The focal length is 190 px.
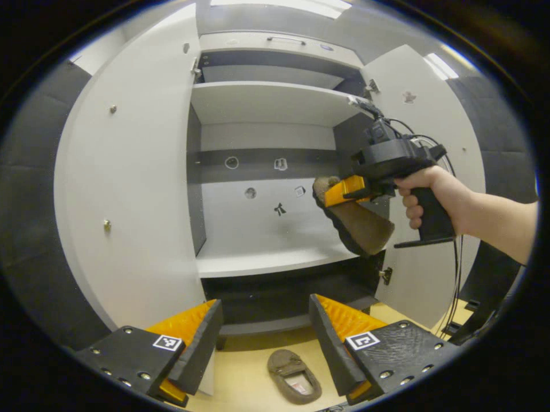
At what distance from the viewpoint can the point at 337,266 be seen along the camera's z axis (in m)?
0.708

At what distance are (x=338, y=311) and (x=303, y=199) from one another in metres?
0.555

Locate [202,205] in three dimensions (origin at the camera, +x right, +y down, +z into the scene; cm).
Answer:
(-24.4, -0.4, 58.4)

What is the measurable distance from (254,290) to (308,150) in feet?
2.047

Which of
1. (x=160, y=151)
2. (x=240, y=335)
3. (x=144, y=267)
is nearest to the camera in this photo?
(x=144, y=267)

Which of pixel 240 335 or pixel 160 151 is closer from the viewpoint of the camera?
pixel 160 151

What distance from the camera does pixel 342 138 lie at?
63.7 cm

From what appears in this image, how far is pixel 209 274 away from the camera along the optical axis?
1.154 ft

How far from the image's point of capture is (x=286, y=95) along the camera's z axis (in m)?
0.445

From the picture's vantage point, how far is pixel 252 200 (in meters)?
0.624

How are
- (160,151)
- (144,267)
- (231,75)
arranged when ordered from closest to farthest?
1. (144,267)
2. (160,151)
3. (231,75)

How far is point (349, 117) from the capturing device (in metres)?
0.573

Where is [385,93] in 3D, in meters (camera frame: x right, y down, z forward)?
(0.351, -0.389, 0.378)

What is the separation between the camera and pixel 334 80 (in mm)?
578

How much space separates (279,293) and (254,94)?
731 millimetres

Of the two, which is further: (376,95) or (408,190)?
(376,95)

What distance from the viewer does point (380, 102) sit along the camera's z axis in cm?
41.3

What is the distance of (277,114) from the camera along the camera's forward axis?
1.845 ft

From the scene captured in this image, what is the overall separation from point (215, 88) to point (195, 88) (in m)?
0.055

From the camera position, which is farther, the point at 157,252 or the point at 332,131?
the point at 332,131

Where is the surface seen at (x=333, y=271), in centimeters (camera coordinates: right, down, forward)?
(25.3, 31.2, 70.1)

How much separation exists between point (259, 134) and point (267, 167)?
14.8 cm

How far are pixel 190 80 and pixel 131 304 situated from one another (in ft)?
1.601
